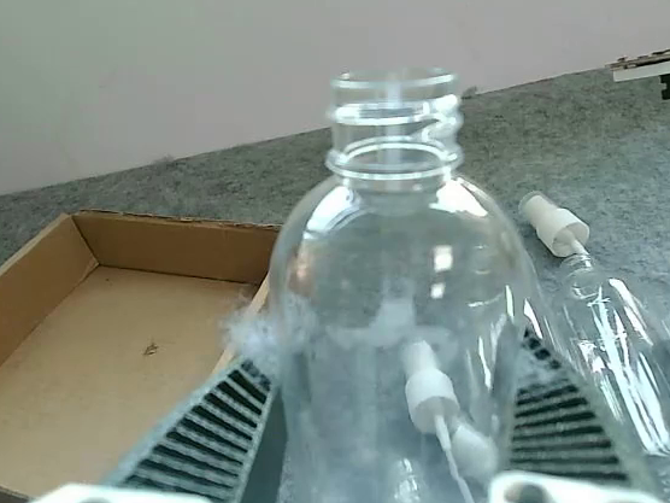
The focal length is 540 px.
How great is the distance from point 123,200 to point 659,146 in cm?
38.3

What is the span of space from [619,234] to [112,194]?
1.146ft

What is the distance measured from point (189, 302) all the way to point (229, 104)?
192 millimetres

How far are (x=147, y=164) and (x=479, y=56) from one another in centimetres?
28.7

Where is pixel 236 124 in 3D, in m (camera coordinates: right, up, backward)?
(-0.080, 0.103, -0.443)

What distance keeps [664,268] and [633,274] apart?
0.017 m

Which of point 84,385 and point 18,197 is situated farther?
point 18,197

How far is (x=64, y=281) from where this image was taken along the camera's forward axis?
319mm

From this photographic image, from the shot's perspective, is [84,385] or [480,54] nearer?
[84,385]

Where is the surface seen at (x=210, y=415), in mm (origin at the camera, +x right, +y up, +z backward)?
(-23, -31, -101)

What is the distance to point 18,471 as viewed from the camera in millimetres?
233

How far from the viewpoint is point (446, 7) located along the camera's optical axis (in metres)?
0.425

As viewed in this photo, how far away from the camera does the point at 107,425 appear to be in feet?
0.813

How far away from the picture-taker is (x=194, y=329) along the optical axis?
0.949ft

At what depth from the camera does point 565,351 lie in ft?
0.828

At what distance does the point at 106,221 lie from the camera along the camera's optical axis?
0.317 metres

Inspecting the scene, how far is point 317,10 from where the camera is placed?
1.329 feet

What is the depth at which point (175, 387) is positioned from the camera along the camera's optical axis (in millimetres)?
260

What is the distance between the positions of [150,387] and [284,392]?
17.4 centimetres

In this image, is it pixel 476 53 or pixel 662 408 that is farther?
pixel 476 53

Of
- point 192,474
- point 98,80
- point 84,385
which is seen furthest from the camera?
point 98,80

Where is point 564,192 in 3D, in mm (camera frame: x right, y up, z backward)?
(147, 38, -351)

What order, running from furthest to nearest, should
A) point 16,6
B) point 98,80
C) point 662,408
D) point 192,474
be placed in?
point 98,80 > point 16,6 > point 662,408 > point 192,474
